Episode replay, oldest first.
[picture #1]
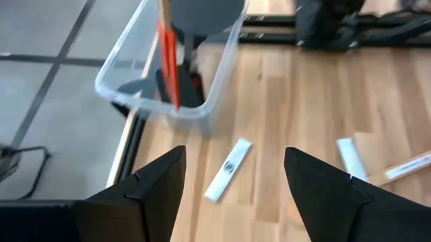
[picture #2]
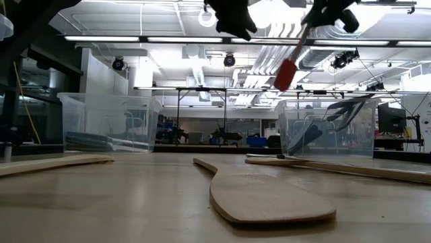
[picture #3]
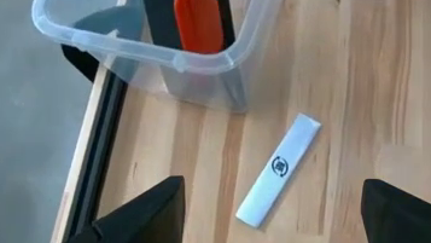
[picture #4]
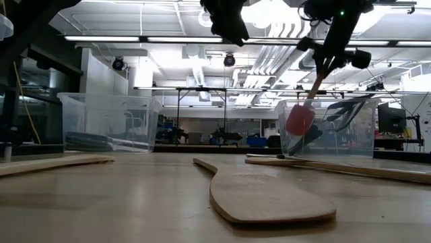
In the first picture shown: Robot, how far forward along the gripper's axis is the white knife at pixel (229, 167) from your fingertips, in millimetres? roughly 246 mm
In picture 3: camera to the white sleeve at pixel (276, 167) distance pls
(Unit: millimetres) roughly 389 mm
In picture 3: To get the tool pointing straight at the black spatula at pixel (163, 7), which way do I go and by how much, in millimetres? left 83 mm and up 43 mm
